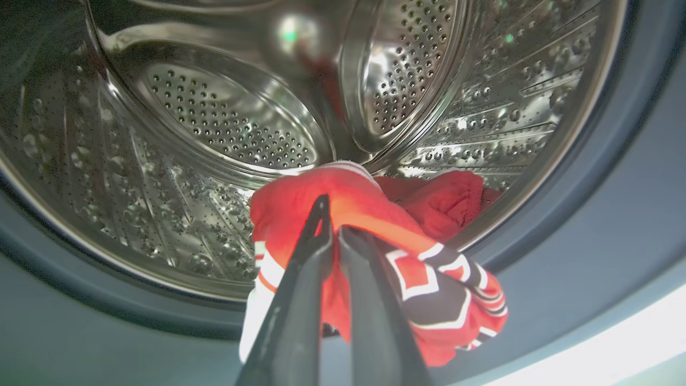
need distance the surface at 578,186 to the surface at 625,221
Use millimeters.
About 37 mm.
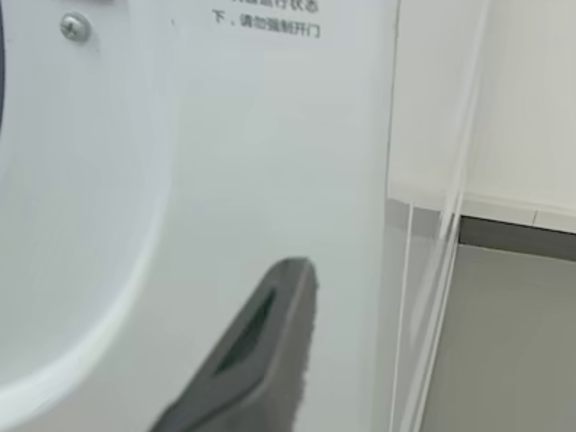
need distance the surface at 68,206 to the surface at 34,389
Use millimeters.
About 96 mm.
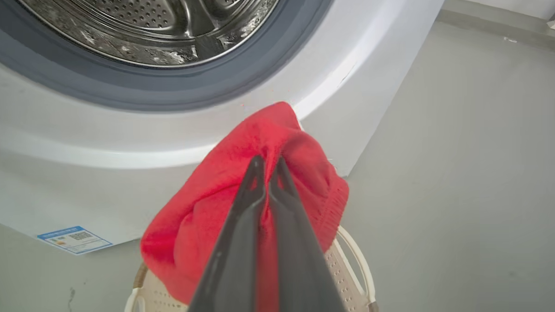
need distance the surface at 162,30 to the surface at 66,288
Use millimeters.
About 594 mm.
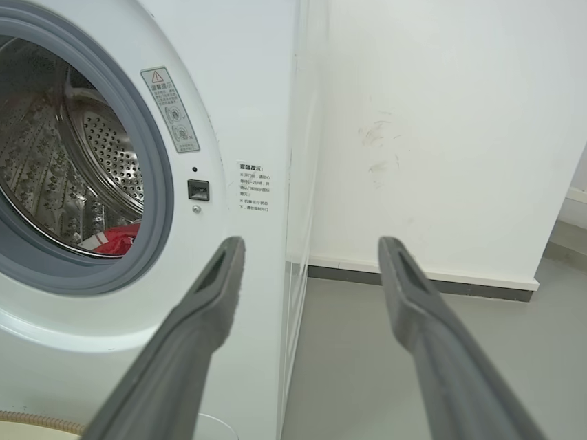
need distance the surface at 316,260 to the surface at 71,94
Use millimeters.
About 738 mm.
